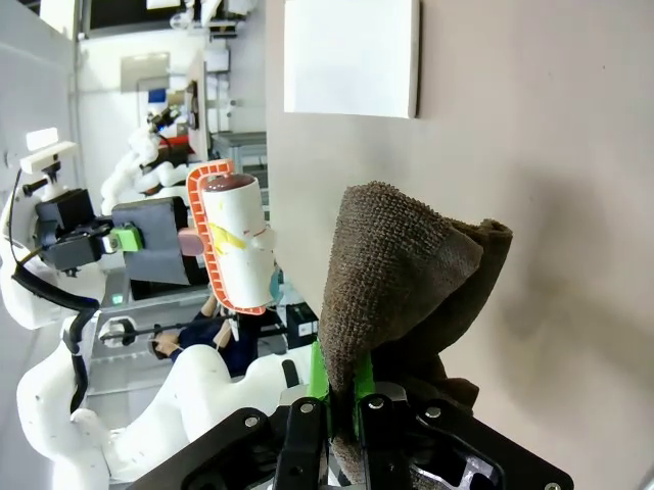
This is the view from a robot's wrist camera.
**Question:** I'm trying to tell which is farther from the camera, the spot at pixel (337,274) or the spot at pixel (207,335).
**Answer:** spot at pixel (207,335)

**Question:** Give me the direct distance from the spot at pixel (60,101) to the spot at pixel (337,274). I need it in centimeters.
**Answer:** 545

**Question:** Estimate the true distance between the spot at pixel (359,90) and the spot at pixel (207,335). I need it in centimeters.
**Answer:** 238

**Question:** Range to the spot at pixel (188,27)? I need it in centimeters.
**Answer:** 428

